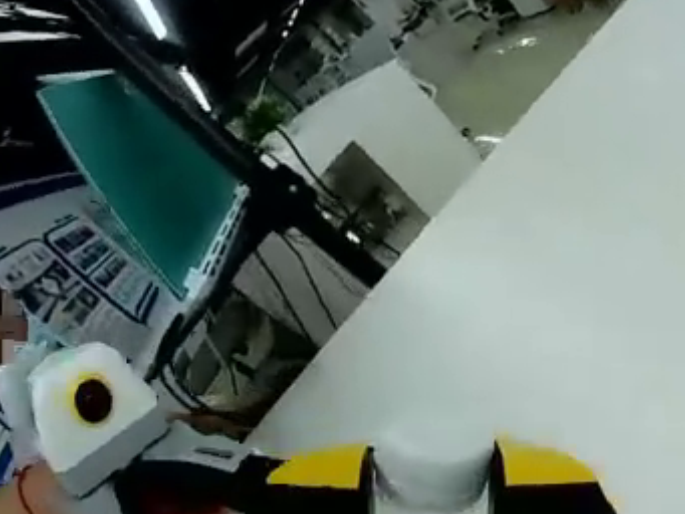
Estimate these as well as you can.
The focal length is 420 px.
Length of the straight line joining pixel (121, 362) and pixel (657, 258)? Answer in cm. 30.5
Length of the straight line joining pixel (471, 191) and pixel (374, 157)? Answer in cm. 143.8
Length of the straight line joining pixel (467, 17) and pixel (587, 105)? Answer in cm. 440.1
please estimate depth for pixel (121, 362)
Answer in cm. 19.3
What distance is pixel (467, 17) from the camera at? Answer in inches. 152.9
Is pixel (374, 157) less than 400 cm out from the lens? Yes
